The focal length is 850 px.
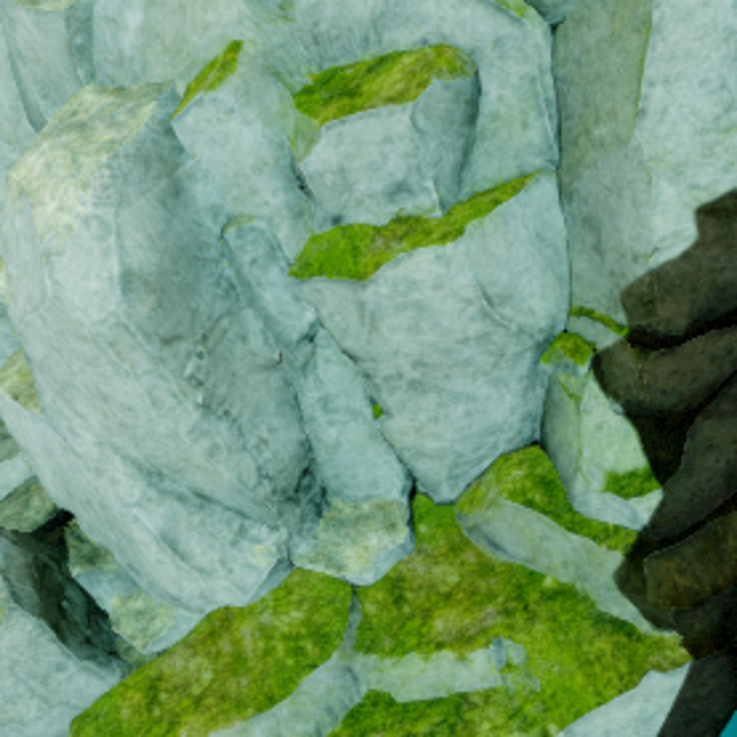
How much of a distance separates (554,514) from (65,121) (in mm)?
6561

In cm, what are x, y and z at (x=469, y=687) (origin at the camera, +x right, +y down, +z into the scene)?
(100, 328, 859)

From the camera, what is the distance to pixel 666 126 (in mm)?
7270

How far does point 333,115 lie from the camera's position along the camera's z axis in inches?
316

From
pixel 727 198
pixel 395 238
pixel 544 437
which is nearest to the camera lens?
pixel 727 198

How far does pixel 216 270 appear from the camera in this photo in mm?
8746

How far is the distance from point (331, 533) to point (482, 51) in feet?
17.2

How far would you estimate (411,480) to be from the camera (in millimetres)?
10173

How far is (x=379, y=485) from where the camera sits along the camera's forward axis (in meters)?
9.95

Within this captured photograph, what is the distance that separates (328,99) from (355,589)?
5124 millimetres

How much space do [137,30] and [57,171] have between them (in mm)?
2051

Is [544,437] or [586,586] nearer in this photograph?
[586,586]

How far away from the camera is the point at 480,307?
813 cm

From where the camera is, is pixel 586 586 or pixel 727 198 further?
pixel 586 586

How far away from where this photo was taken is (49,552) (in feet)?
31.8

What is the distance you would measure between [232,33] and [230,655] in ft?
20.7

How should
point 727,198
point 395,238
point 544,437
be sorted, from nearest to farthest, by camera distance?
point 727,198 → point 395,238 → point 544,437

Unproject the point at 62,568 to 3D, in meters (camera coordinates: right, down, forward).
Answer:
(-3.67, 2.40, 9.71)

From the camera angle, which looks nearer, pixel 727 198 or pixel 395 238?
pixel 727 198

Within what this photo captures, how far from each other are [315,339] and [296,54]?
2877 mm

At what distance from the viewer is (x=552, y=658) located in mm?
8309

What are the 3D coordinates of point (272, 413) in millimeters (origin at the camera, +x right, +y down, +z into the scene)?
(-1085, 522, 9238)

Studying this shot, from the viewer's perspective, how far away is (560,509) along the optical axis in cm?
877
